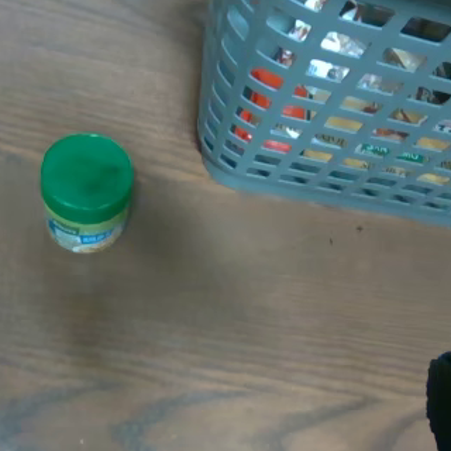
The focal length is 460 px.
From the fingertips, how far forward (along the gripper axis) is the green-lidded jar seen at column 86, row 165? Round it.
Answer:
24 cm
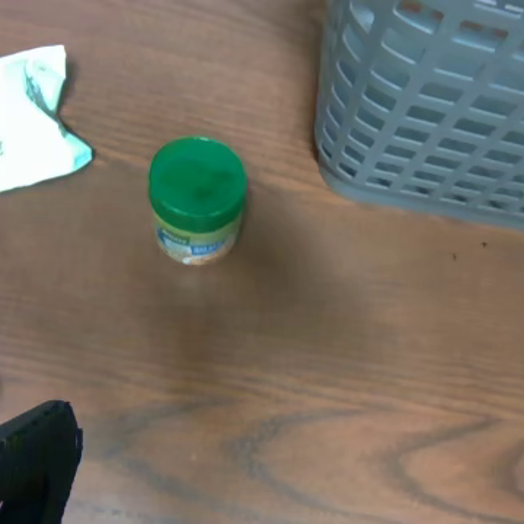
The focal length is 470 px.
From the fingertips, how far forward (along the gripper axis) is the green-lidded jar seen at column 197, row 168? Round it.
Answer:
25 cm
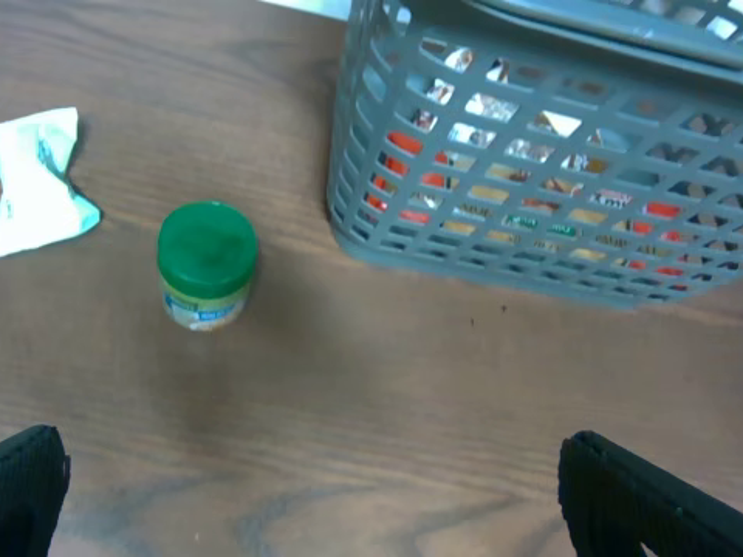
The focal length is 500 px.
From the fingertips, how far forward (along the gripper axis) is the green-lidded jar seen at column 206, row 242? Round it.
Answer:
24 cm
